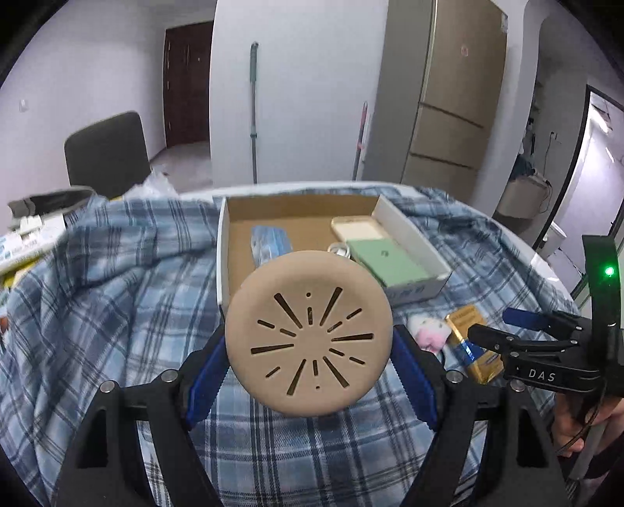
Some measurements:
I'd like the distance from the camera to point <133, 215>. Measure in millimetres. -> 225mm or so.
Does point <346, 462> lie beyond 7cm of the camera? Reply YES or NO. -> YES
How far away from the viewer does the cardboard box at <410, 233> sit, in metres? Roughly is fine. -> That's 0.30m.
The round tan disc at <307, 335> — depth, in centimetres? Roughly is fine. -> The camera is 10cm from the round tan disc at <307, 335>.
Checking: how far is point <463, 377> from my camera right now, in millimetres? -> Looks like 68mm.
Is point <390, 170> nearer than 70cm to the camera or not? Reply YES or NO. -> NO
